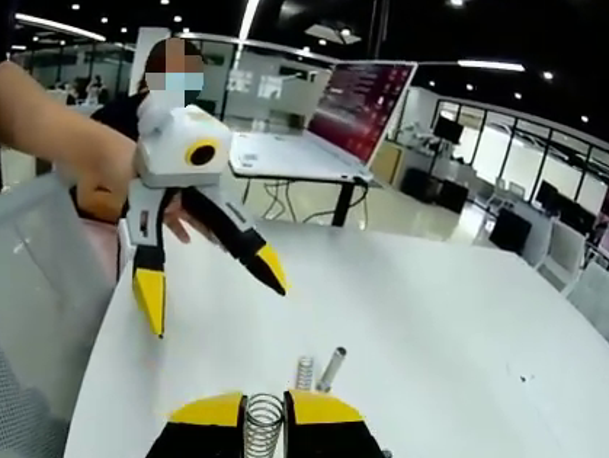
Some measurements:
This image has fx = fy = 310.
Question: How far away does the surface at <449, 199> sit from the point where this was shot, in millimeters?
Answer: 4896 mm from the camera.

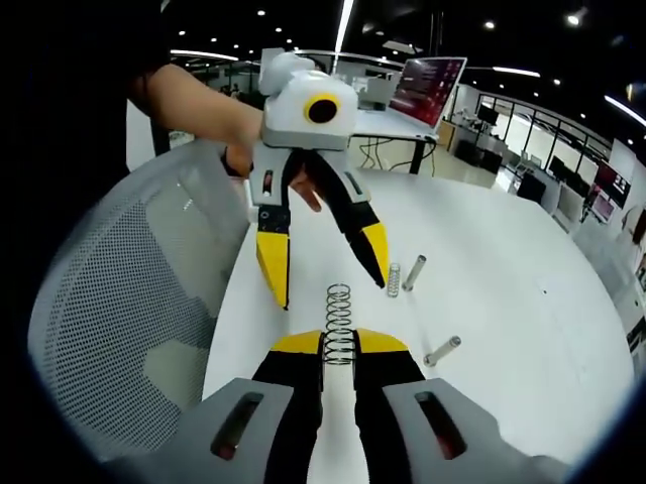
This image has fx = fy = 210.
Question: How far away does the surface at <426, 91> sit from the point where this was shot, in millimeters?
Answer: 456 mm from the camera.

